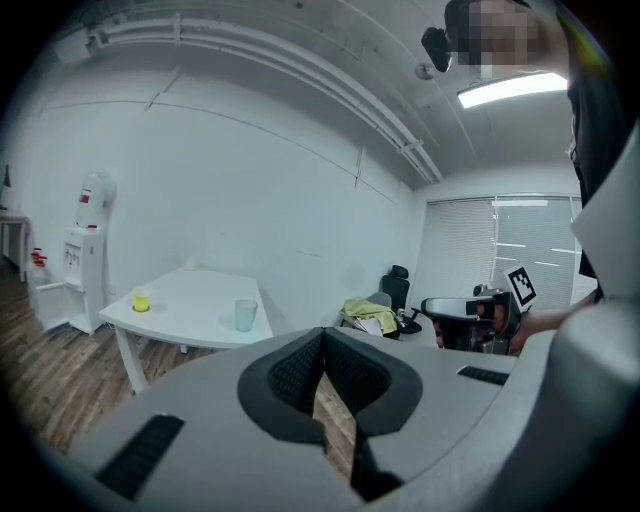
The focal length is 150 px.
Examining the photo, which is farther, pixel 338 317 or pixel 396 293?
pixel 396 293

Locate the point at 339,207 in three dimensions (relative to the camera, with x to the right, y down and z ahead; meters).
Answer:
(0.214, -0.535, 1.632)

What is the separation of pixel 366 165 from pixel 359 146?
0.273 metres

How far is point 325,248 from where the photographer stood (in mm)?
1599

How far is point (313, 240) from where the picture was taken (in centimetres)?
151.9

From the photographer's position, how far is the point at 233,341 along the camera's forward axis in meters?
0.367

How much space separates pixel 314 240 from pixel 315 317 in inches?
33.97

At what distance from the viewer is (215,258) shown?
1092 millimetres

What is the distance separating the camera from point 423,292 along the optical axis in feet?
6.467

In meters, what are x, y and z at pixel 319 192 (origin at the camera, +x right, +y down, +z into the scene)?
(-0.008, -0.651, 1.493)

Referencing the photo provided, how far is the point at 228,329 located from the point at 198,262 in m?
0.927

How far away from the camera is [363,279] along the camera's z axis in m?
1.940

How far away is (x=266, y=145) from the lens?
1171mm

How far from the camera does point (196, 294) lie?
0.575 meters

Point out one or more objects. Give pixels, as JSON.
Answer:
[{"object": "wood floor", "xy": [335, 424]}]

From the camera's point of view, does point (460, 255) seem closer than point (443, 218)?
Yes

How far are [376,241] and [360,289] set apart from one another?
686mm

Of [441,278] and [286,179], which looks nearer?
[286,179]
